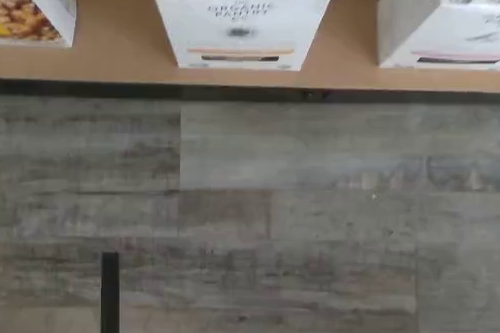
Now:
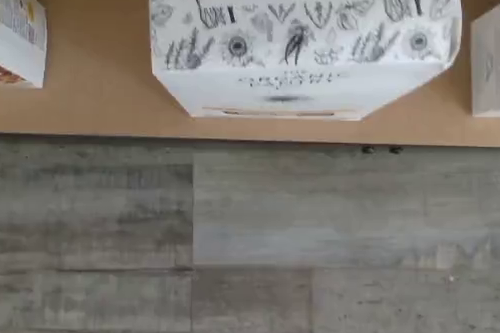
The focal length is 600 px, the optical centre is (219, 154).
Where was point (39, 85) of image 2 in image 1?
[70, 45]
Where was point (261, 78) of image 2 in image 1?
[222, 7]
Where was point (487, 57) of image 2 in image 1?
[384, 22]
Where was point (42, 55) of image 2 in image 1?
[73, 23]
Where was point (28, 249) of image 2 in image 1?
[54, 177]
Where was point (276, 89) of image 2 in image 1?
[232, 20]
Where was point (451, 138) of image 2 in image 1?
[364, 83]
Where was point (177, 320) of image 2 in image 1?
[167, 229]
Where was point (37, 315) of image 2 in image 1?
[60, 226]
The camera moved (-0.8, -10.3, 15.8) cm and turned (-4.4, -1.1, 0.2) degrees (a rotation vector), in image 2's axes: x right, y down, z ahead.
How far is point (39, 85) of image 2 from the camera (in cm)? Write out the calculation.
Same point in image 1: (70, 45)
Lens distortion: small
Corrected for the turn = (70, 45) rotated by (4.4, 1.1, -0.2) degrees = (79, -2)
Parallax in y = -2 - 85 = -87 px
Pixels from centre = -2 - 154 = -156 px
Depth = (focal length × move down - pixels from centre × move ahead) / parallax = (600 × (-10.3) - (-156) × 15.8) / (-87) = (-6180 - (-2464.8)) / (-87) = -3715.2 / (-87) = 42.7 cm
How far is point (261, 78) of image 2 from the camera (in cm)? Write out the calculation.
Same point in image 1: (222, 7)
Lens distortion: small
Corrected for the turn = (222, 7) rotated by (4.4, 1.1, -0.2) degrees = (233, -43)
Parallax in y = -43 - 78 = -121 px
Pixels from centre = -43 - 154 = -197 px
Depth = (focal length × move down - pixels from centre × move ahead) / parallax = (600 × (-10.3) - (-197) × 15.8) / (-121) = (-6180 - (-3112.6)) / (-121) = -3067.4 / (-121) = 25.4 cm
